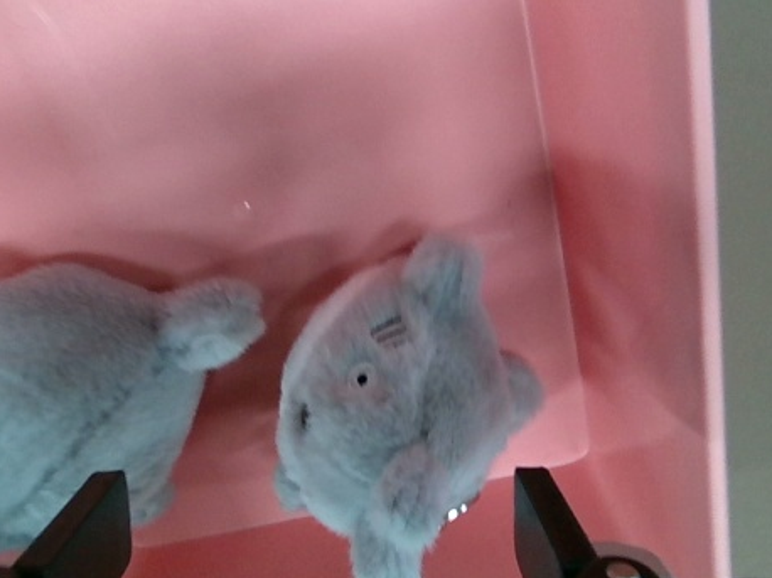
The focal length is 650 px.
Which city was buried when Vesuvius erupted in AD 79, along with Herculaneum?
Pompeii
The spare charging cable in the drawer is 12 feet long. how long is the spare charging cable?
The spare charging cable is 12 feet long.
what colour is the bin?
The bin is pink.
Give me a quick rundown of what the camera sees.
Two fuzzy blue-grey plush toys lie in a smooth pink container, one of them cut off by the left edge of the view. The other has a visible eye and a few dark stripes on it. Dark gripper fingertips show at the bottom of the frame.
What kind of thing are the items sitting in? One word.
Bin
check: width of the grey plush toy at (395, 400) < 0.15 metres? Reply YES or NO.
YES
